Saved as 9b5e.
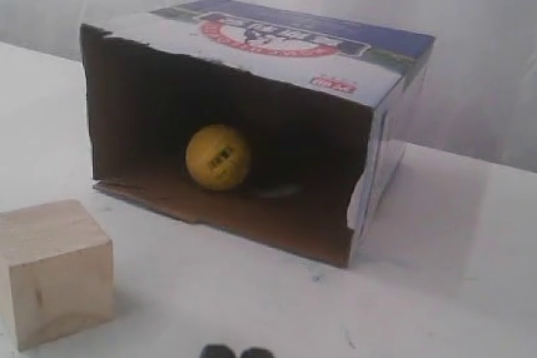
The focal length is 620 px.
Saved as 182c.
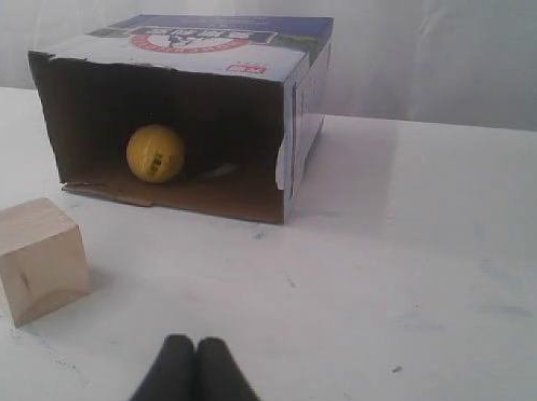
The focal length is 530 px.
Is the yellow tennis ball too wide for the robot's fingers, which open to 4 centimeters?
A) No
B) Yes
B) Yes
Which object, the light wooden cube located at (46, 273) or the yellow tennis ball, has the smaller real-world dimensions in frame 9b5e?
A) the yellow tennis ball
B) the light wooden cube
A) the yellow tennis ball
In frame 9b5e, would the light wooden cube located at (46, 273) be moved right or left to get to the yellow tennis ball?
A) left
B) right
B) right
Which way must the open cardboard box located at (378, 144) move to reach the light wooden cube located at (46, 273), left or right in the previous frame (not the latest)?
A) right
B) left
B) left
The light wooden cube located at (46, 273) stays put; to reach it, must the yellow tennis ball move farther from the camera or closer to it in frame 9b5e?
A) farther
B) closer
B) closer
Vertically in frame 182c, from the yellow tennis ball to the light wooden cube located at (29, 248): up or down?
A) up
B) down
B) down
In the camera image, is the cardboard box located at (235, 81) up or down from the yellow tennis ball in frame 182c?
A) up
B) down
A) up
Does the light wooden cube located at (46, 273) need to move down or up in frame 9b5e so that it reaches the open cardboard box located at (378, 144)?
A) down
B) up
B) up
